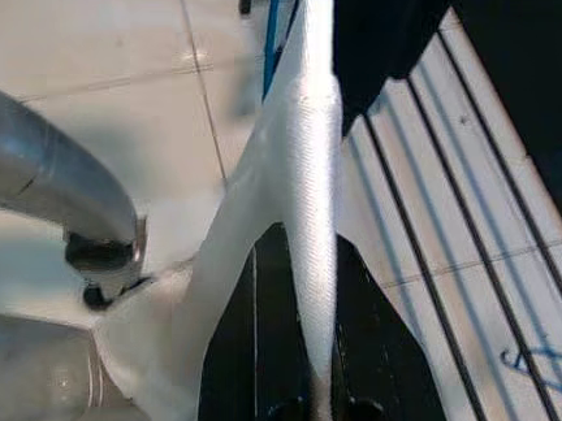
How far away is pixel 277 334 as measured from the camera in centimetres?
7.1

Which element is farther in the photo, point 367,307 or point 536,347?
point 536,347

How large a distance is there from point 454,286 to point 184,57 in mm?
725

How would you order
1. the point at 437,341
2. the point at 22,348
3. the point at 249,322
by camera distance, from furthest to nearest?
the point at 437,341 > the point at 22,348 > the point at 249,322

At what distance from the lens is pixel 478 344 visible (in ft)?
3.071

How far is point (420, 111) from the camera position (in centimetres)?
109.9

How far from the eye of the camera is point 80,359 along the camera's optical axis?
1.362 ft

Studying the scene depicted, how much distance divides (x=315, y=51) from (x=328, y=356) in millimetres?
47

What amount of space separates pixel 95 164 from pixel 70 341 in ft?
0.682

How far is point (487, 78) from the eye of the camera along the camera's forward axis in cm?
114.6

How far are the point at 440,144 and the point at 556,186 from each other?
0.239 metres

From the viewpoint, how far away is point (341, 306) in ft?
0.248

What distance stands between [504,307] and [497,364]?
9.9 cm

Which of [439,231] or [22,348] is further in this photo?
[439,231]

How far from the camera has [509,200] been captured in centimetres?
104.2

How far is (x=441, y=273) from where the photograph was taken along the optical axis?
97.1 centimetres

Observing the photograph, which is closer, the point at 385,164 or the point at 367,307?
the point at 367,307

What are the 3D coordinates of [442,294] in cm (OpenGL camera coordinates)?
(28.9, -14.8, -95.9)

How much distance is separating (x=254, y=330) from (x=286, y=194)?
2.3 cm

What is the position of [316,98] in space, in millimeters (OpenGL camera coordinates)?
(6, 18, -81)

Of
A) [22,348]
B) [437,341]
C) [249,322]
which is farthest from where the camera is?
[437,341]

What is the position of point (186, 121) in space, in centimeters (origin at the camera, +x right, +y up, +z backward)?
(-19.7, 18.7, -107.7)

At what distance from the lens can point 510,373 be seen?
927 millimetres
